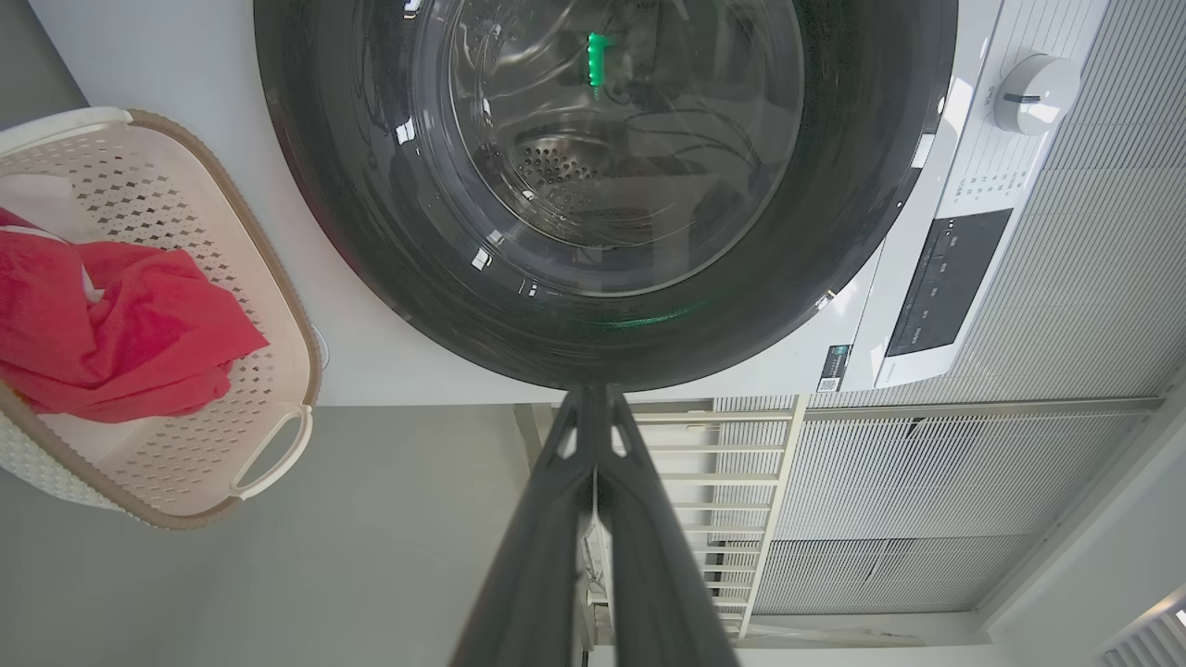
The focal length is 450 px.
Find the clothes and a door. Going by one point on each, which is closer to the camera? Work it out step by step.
Clothes: pixel (120, 344), depth: about 30.4 cm
Door: pixel (371, 241), depth: about 36.9 cm
Compare the depths: 30.4 < 36.9
Closer to the camera: clothes
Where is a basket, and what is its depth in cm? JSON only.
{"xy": [277, 277], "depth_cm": 42.6}
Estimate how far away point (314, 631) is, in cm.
61.2
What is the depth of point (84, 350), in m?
0.275
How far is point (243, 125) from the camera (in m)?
0.361
